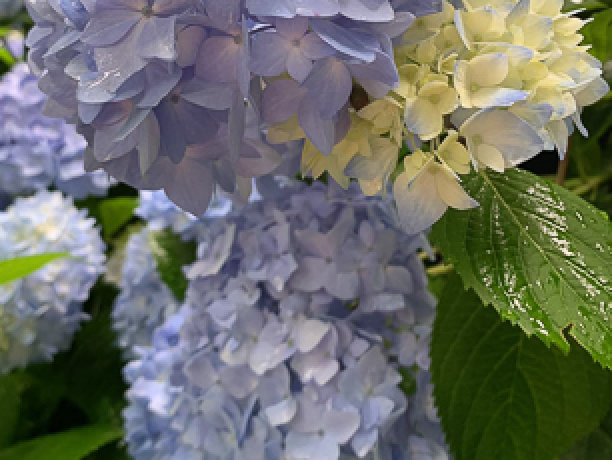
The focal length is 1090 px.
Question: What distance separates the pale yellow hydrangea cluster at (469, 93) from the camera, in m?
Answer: Roughly 0.392 m

